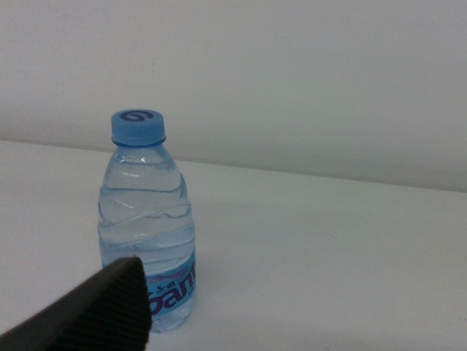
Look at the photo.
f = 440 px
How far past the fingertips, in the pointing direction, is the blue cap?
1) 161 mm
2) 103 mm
1)
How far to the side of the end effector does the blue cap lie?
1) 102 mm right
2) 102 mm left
2)
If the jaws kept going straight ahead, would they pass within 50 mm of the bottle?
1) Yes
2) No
2)
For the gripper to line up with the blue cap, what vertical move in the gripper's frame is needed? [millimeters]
7 mm up.
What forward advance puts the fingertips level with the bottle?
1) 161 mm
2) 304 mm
1)
